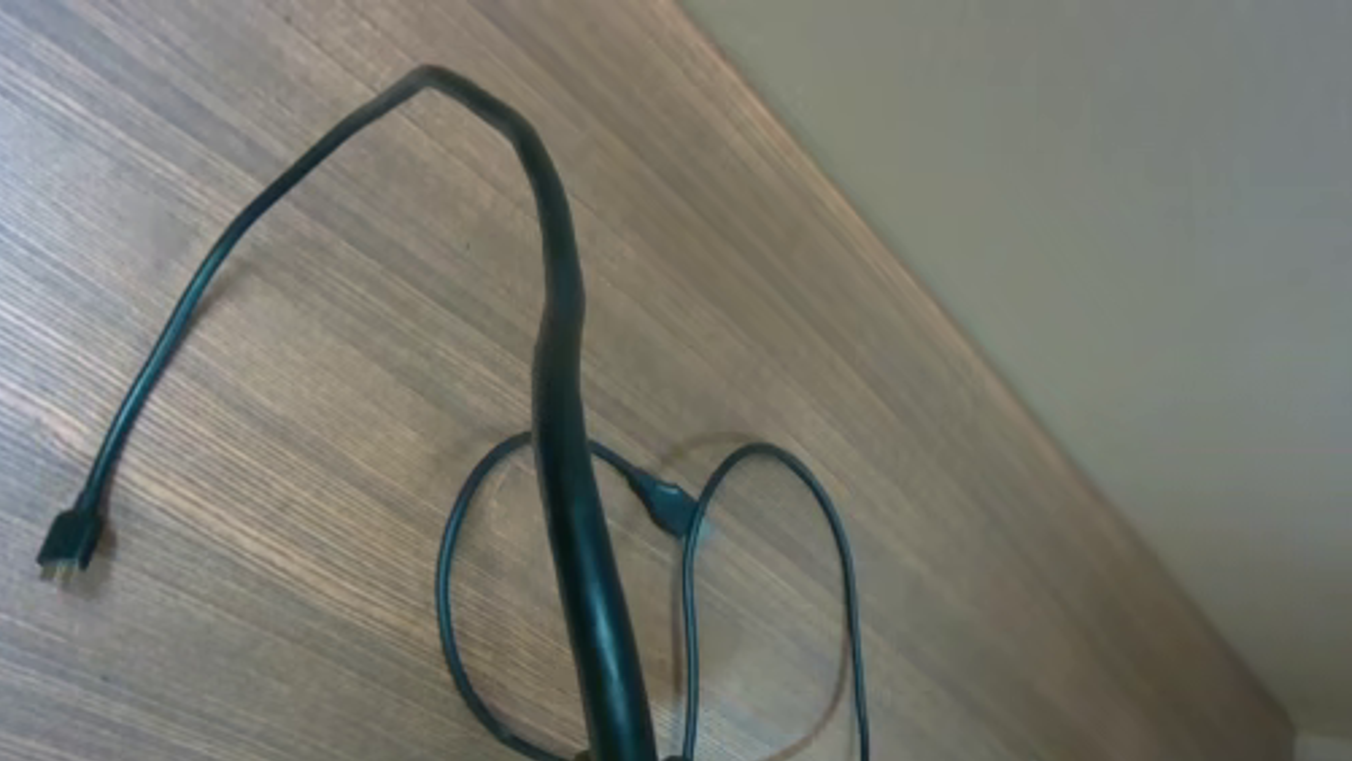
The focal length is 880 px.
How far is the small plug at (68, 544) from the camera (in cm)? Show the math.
Real size ≈ 2.6 cm
Edge pixels: (55, 576), (84, 509)
Size in the image = √((84 − 55)² + (576 − 509)²) = 73 px
Depth = focal length × real size / size in the image = 880 × 2.6 / 73 = 31.3 cm
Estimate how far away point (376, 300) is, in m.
0.39
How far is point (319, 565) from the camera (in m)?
0.36
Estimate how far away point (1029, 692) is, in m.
0.66
